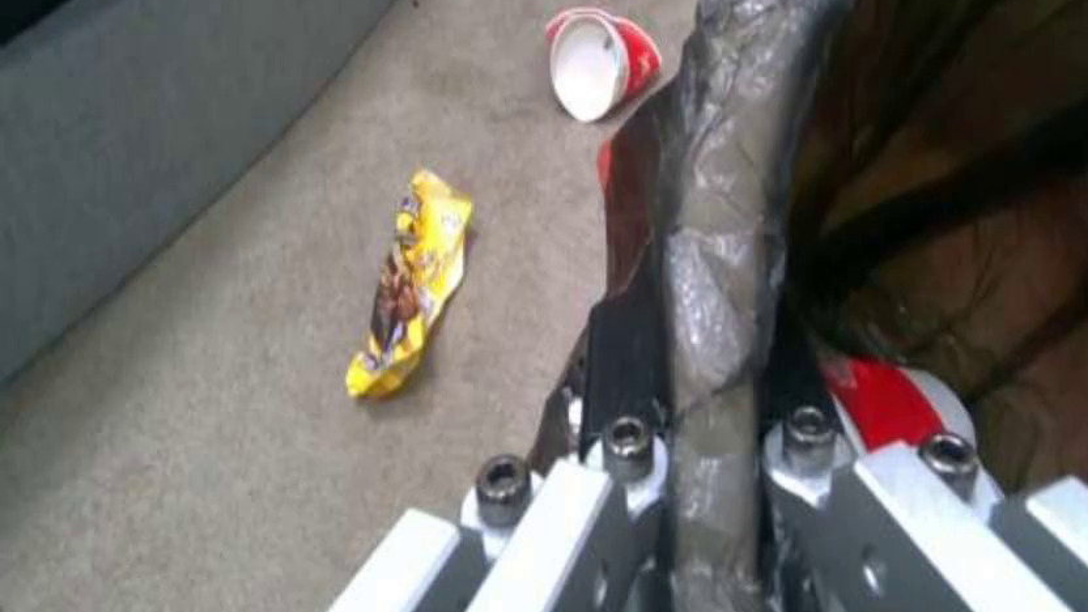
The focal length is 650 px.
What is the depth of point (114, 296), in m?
0.586
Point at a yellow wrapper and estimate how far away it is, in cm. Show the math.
Position in the image: (420, 276)
Endpoints: (380, 280), (445, 301)
Size in the image = sqrt((445 - 380)**2 + (301 - 280)**2) = 68 px
Real size ~ 5.9 cm
Distance = focal length * real size / size in the image = 650 * 5.9 / 68 = 56.4 cm
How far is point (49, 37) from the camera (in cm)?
47.9
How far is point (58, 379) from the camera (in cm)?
53.4
